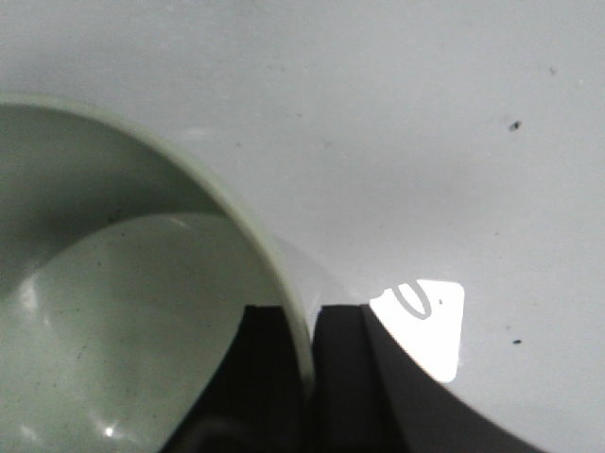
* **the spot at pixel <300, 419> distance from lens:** 75 mm
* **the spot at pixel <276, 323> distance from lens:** 103 mm
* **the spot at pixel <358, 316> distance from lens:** 108 mm
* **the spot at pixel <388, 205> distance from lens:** 180 mm
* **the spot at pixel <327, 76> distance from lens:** 174 mm
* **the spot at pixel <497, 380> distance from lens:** 188 mm
